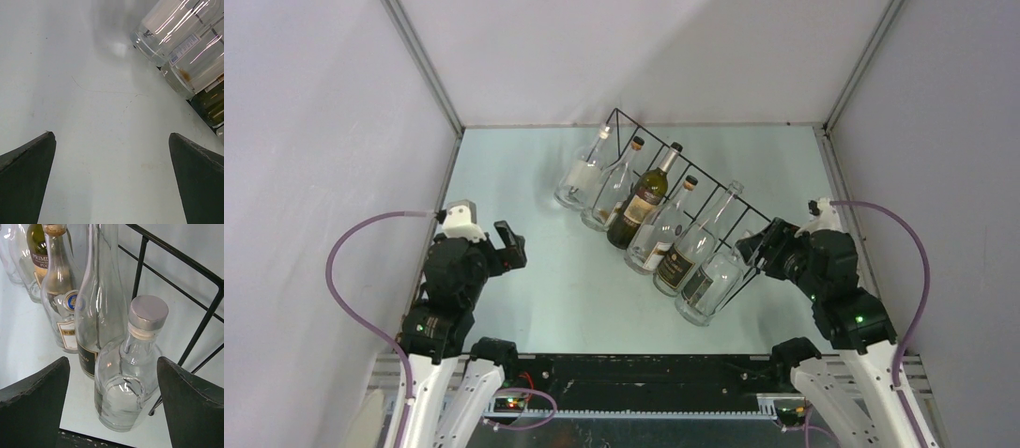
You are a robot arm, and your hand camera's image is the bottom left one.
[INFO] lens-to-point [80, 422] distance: 444 millimeters.
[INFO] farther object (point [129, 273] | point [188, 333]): Point [129, 273].
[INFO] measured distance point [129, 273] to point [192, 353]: 209 millimeters.
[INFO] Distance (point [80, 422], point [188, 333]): 299 millimeters.
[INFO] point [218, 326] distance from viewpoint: 316 millimeters.
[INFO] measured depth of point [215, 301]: 141 millimeters.
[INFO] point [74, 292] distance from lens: 304 millimeters.
